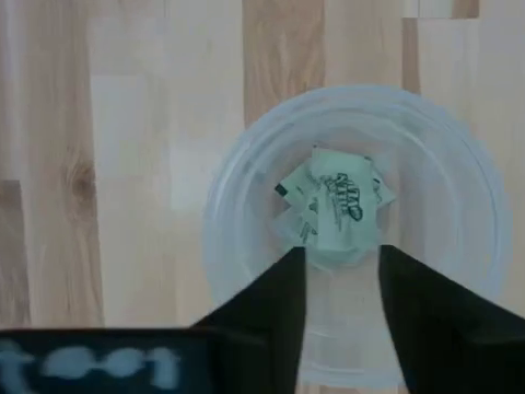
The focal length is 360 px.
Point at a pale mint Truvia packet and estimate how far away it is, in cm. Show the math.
Position in the image: (335, 190)
Opposite edges: (295, 168), (374, 247)
Size in pixels = √((374 - 295)² + (247 - 168)²) = 112 px
Real size ≈ 5.7 cm
Depth = focal length × real size / size in pixels = 360 × 5.7 / 112 = 18.3 cm
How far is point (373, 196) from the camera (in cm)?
17.8
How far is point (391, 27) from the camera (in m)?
0.196
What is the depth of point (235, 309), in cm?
6.7
